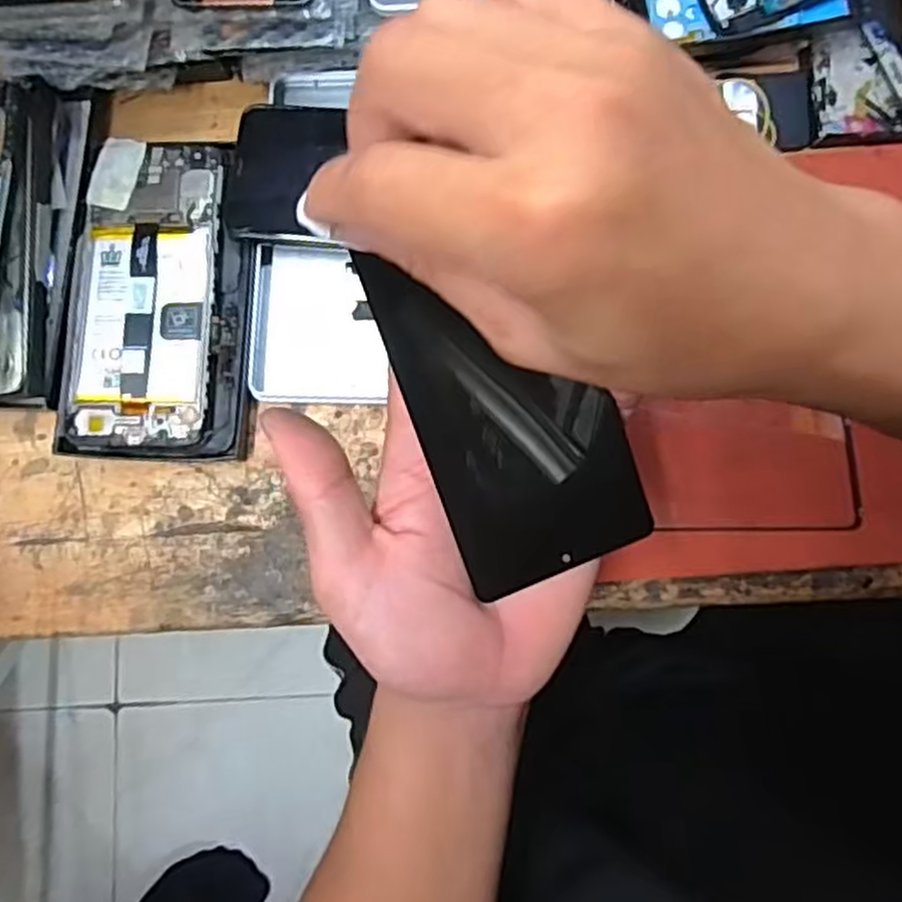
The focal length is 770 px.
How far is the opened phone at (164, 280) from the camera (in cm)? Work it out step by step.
Edges: (168, 143), (149, 458)
Physical span parallel to the image plane ≈ 16.6 cm
Span in pixels = sqrt((168 - 149)^2 + (458 - 143)^2) = 316 px
Depth = focal length * physical span / span in pixels = 770 * 16.6 / 316 = 40.4 cm
